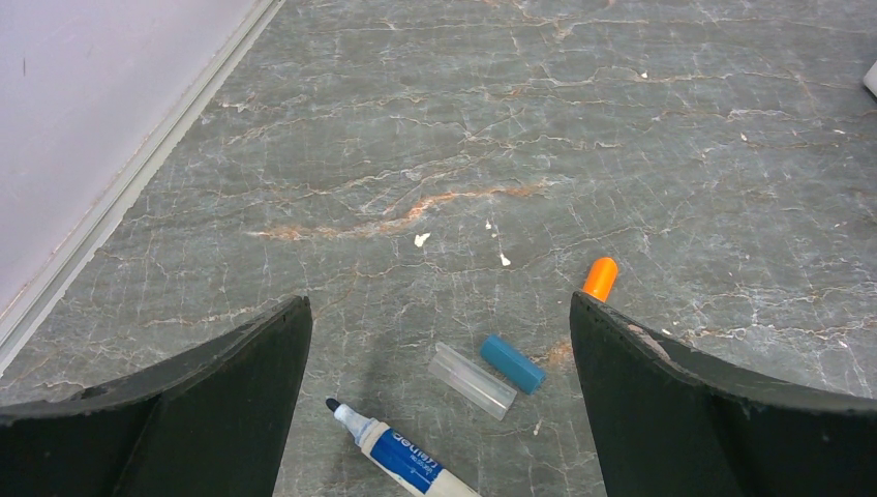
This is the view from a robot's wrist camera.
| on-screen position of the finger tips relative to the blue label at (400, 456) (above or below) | above |
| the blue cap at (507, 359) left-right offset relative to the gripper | right by 3.0 cm |
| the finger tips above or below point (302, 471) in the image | above |
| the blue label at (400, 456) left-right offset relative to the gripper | left by 1.6 cm |
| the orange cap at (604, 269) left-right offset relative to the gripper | right by 8.1 cm |
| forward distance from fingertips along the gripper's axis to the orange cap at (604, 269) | 5.2 cm |
